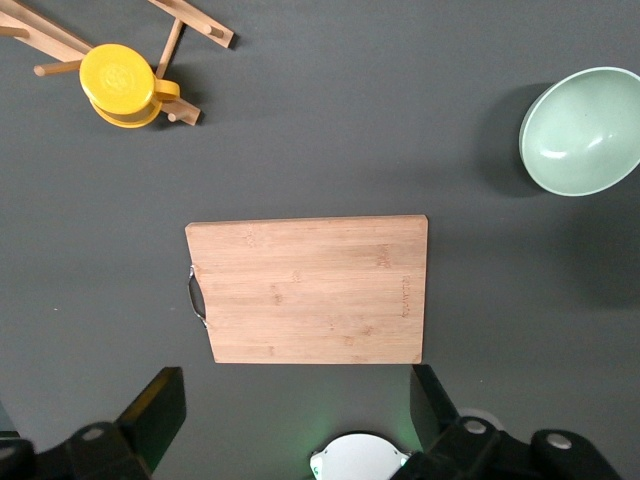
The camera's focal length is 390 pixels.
**How far should the end effector advance along its axis to be level with the cutting board at (303,290)? Answer in centimeters. Answer in a sentence.**
The approach depth from the fingertips to the cutting board at (303,290) is about 39.4 cm.

